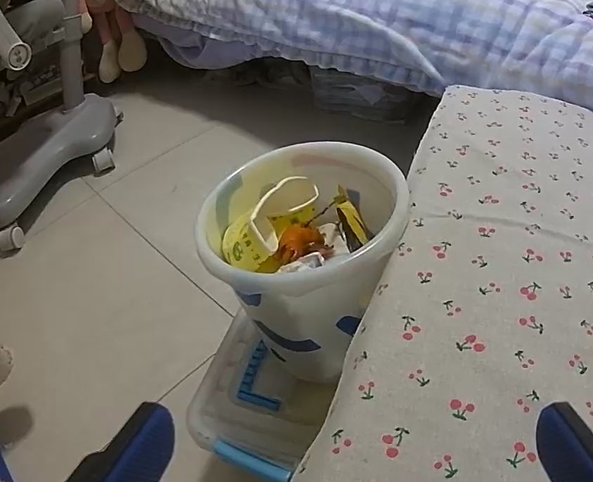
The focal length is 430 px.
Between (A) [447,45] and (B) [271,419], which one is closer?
(B) [271,419]

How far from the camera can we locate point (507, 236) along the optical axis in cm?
30.8

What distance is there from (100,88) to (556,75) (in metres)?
1.592

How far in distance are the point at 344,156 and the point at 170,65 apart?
4.612 ft

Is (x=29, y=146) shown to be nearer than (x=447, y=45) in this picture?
No

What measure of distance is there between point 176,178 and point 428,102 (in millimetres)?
720

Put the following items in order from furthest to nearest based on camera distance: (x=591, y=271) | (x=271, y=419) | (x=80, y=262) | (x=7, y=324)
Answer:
(x=80, y=262) → (x=7, y=324) → (x=271, y=419) → (x=591, y=271)

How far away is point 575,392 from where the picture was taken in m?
0.204

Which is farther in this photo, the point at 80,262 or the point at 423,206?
the point at 80,262

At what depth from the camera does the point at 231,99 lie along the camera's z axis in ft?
4.273

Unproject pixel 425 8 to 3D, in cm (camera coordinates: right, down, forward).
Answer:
(20.9, -41.5, 65.8)

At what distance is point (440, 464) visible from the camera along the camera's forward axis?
19.0cm

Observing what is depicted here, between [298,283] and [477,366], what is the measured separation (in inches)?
5.34

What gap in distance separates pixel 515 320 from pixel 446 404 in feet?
0.258

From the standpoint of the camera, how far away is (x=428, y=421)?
21.1 cm

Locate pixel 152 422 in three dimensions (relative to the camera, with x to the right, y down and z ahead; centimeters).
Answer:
(-3.6, 4.2, 9.3)

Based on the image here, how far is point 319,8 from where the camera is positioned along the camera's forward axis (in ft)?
2.620

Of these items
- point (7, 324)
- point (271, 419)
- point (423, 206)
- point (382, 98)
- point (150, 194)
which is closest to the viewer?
point (423, 206)

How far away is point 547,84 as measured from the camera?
52.2 cm

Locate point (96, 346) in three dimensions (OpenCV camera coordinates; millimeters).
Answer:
(-340, 165, 655)

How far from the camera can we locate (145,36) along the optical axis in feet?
4.581

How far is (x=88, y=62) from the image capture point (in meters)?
1.448

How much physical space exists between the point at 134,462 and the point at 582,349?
0.861ft
